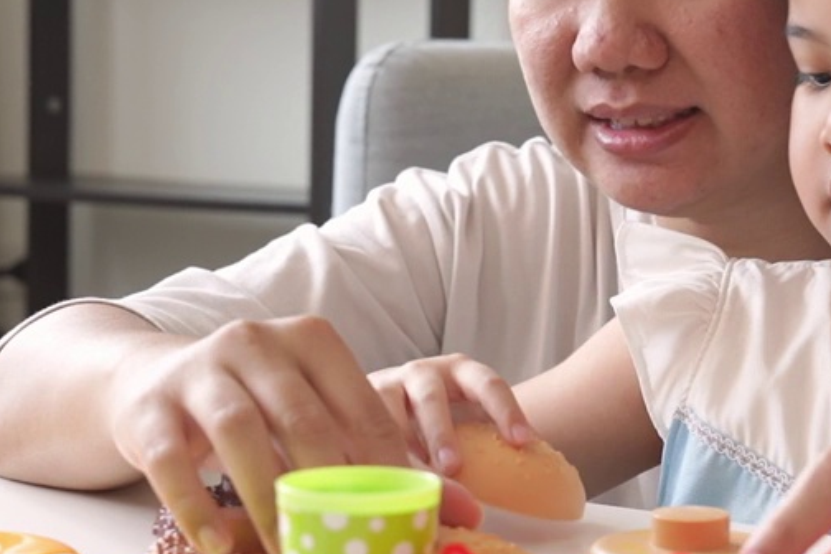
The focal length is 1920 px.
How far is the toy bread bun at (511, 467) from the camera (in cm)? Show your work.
Endpoints: (454, 453), (585, 493)
True size ≈ 5.7 cm
Size in pixels = √((585 − 454)² + (493 − 453)²) = 137 px
Depth = focal length × true size ÷ size in pixels = 1920 × 5.7 ÷ 137 = 79.9 cm
